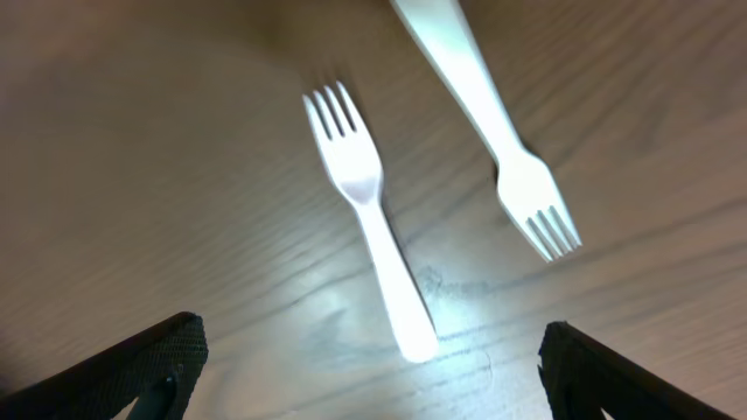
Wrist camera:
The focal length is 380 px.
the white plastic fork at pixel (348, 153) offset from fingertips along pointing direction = 0.104m
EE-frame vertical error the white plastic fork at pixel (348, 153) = 0.020m up
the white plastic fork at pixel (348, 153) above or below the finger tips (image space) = Above
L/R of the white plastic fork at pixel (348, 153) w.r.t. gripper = Left
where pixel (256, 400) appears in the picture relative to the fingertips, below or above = Below
